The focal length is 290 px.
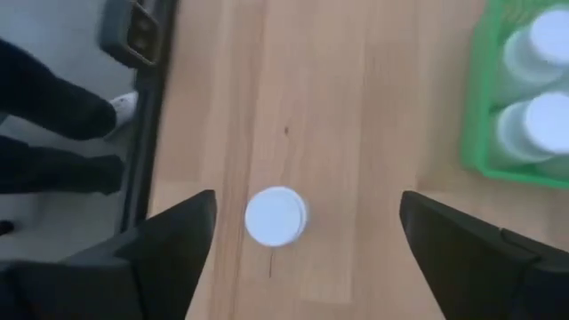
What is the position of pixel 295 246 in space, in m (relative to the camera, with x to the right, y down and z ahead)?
(0.009, 0.077, 0.254)

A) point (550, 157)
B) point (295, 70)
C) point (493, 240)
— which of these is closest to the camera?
point (493, 240)

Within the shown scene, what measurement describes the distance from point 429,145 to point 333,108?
8.8 centimetres

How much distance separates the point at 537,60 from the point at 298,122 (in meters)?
0.173

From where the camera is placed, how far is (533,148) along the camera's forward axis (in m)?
0.172

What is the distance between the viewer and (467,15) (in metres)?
0.256

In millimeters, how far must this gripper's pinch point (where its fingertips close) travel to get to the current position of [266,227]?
84

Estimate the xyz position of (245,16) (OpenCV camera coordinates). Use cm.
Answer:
(-4.0, -14.6, 29.2)

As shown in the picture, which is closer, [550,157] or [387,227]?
[550,157]

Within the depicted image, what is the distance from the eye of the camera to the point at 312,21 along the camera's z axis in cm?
27.9

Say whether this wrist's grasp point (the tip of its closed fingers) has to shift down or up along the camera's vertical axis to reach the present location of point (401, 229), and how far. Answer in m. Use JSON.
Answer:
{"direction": "down", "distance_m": 0.040}

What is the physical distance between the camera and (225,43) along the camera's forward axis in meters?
0.291

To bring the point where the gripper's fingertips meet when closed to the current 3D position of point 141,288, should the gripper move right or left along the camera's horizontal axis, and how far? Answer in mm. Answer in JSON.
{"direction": "left", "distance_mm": 41}

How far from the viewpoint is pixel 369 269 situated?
24.1 centimetres

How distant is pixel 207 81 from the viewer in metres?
0.289

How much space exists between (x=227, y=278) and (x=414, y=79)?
246mm

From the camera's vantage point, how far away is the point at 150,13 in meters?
0.294

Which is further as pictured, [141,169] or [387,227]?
[141,169]

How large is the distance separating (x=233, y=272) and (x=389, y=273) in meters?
0.136

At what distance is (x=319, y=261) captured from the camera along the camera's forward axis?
0.248 metres

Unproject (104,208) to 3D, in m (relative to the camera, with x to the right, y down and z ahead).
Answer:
(-0.581, 0.157, 0.920)

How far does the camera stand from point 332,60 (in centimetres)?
27.1

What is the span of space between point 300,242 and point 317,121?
11.0cm

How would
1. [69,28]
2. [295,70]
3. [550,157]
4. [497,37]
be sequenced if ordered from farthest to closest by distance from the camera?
[69,28] → [295,70] → [497,37] → [550,157]

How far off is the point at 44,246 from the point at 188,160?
0.994 m

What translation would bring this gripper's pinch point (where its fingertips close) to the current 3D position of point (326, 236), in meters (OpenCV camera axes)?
(0.026, 0.049, 0.141)

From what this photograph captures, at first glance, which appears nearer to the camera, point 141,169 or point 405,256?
point 405,256
